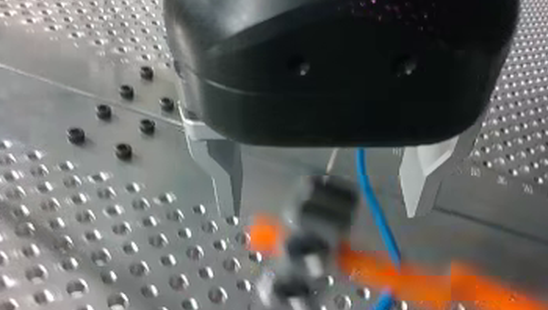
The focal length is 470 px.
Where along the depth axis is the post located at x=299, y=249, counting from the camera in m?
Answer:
0.260m
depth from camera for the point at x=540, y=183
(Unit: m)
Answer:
0.357m
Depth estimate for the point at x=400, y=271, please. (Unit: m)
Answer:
0.261m
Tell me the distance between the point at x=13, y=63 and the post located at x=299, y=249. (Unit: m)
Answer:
0.245m
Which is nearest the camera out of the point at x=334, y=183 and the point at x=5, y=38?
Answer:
The point at x=334, y=183
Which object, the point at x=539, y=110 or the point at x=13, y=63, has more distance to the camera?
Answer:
The point at x=539, y=110
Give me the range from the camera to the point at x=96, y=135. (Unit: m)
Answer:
0.302m
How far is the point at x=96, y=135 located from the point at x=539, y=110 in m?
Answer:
0.398m
